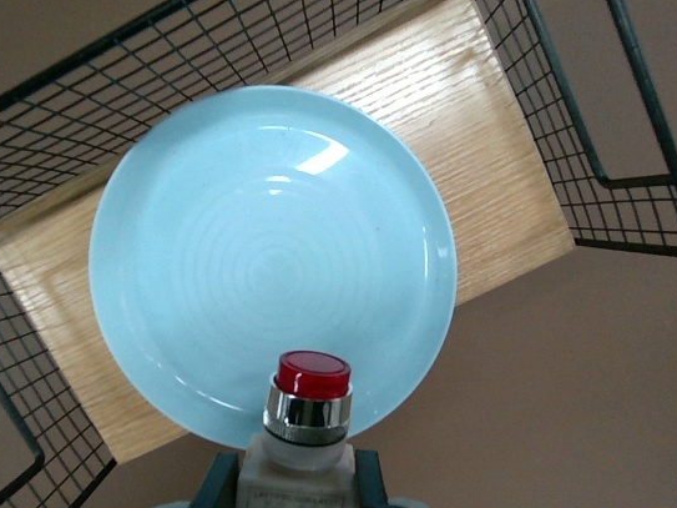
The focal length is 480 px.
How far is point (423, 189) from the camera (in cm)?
23.9
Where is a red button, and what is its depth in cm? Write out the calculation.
Position in the image: (311, 375)
Endpoints: (278, 369), (348, 381)
Apparent span = √((348 - 278)² + (381 - 369)²) = 71 px
Physical span ≈ 2.1 cm
Depth = focal length · physical span / apparent span = 480 · 2.1 / 71 = 14.2 cm
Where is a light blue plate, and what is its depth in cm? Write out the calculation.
Position in the image: (268, 225)
Endpoints: (91, 286), (453, 241)
Apparent span = √((453 - 91)² + (286 - 241)²) = 365 px
Physical span ≈ 18.4 cm
Depth = focal length · physical span / apparent span = 480 · 18.4 / 365 = 24.2 cm
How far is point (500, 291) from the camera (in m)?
0.424
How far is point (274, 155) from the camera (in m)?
0.248
